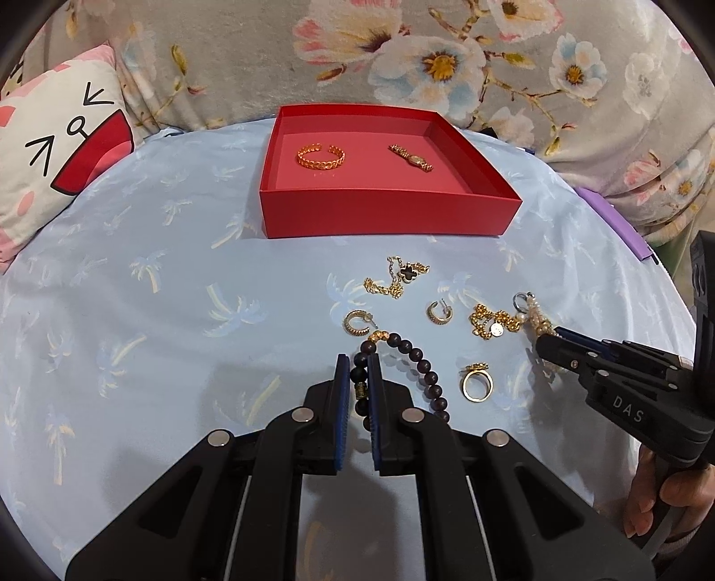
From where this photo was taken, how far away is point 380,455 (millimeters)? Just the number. 63
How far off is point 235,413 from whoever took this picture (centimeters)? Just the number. 12.6
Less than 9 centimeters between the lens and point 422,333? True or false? False
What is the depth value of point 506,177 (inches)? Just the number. 14.7
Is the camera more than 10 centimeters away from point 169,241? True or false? True
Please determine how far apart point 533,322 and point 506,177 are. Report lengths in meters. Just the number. 0.300
